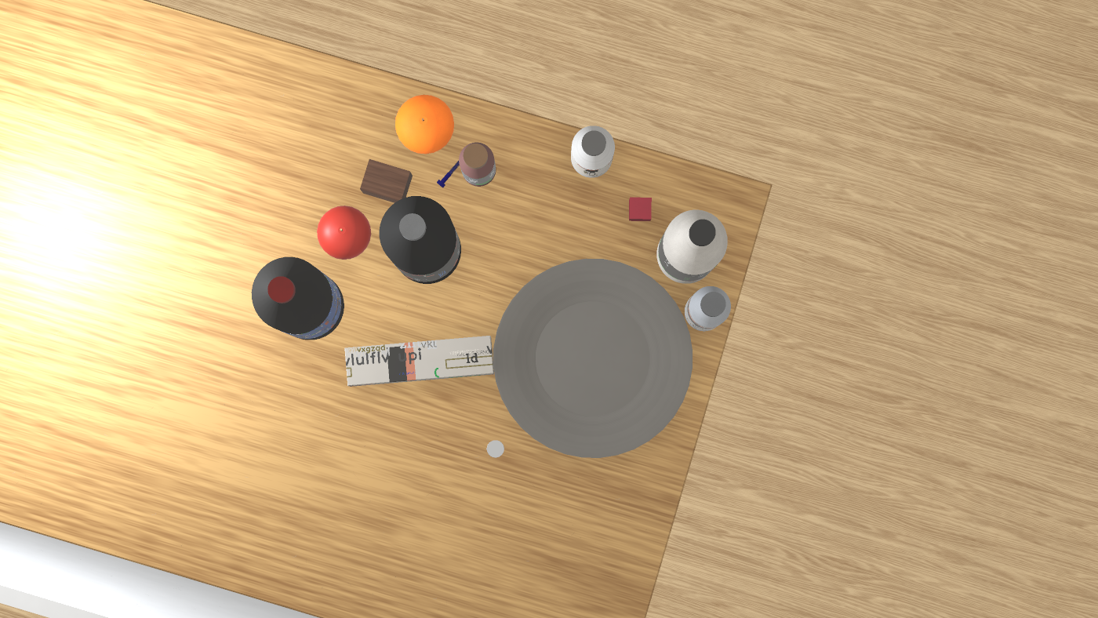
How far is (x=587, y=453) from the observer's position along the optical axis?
2.789 m

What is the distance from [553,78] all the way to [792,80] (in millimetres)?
404

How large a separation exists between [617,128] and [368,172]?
998mm

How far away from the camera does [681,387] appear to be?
279.6cm

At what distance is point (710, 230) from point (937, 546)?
1325 millimetres

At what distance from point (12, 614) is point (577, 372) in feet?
4.362

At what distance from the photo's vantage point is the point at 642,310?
281.3 centimetres

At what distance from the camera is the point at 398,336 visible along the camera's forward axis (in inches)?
111.01

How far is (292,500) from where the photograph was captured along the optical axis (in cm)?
280.7

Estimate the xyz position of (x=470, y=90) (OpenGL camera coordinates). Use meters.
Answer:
(-0.132, 0.369, -3.714)

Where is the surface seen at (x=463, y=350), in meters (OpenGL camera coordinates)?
(-0.109, -0.052, -2.780)

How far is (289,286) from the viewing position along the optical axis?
8.240ft

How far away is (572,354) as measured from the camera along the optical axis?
9.234ft

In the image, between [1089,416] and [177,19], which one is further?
[1089,416]

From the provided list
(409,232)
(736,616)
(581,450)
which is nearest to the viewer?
(409,232)

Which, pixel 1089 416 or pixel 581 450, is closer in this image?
pixel 581 450

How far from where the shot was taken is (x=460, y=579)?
2801mm
